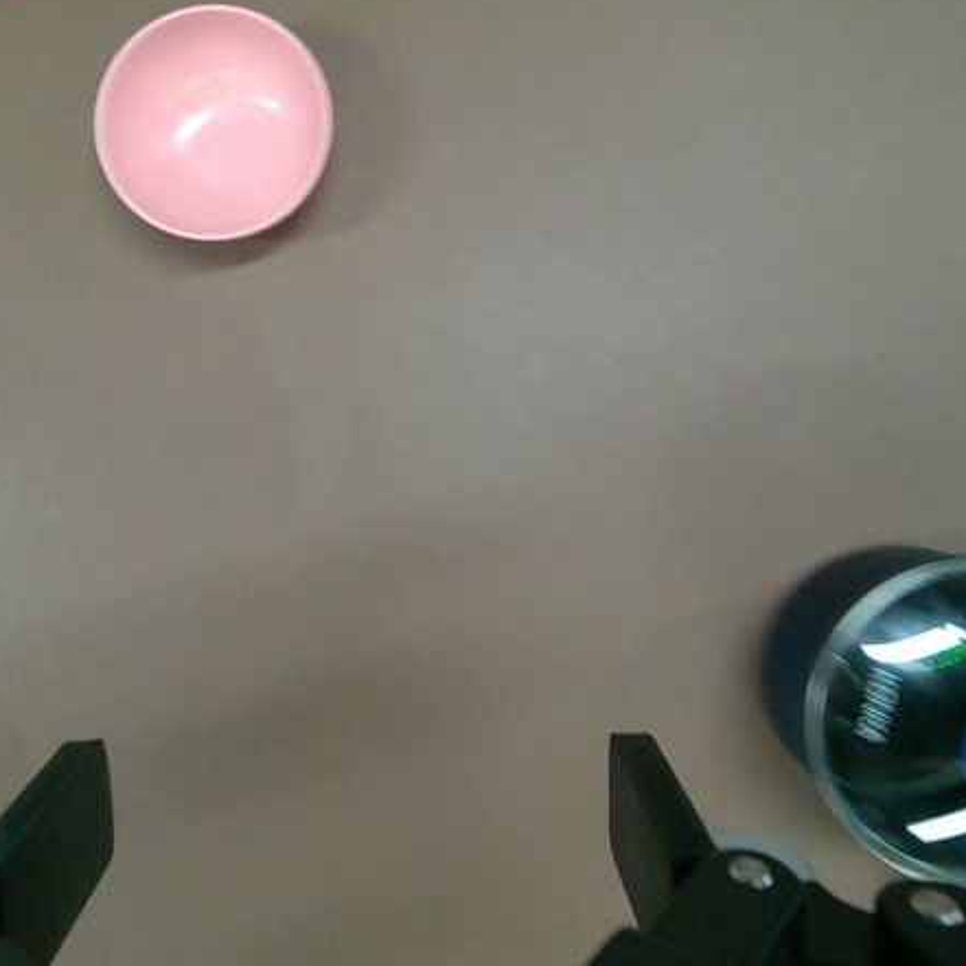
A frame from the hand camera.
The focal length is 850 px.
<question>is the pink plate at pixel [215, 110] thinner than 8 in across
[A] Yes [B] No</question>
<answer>[A] Yes</answer>
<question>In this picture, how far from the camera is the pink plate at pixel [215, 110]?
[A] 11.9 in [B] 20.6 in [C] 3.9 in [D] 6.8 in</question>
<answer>[B] 20.6 in</answer>
